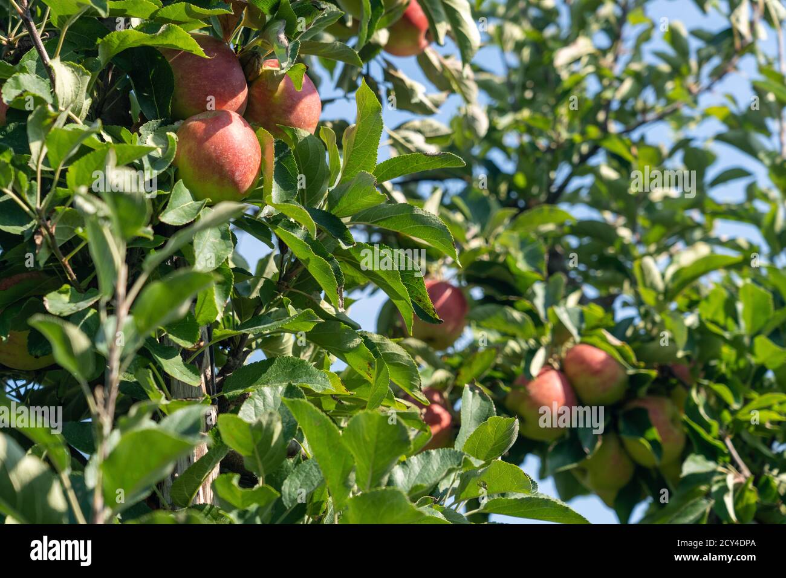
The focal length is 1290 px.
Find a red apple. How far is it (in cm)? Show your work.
Position in the image: (217, 156)
Edge pixels: (202, 113), (235, 200)
Apparent size = √((235 − 202)² + (200 − 113)²) = 93 px
Physical size ≈ 7.7 cm
Distance from the camera = focal length × physical size / apparent size = 1290 × 7.7 / 93 = 106.8 cm
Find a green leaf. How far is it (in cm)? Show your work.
Position in the image: (534, 509)
Edge pixels: (485, 503), (589, 522)
Apparent size = √((589 − 485)² + (522 − 503)²) = 106 px
Physical size ≈ 8.3 cm
Distance from the camera = focal length × physical size / apparent size = 1290 × 8.3 / 106 = 101.0 cm
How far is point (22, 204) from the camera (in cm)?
96.7
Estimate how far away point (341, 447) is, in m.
0.925
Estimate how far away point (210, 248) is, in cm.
99.8
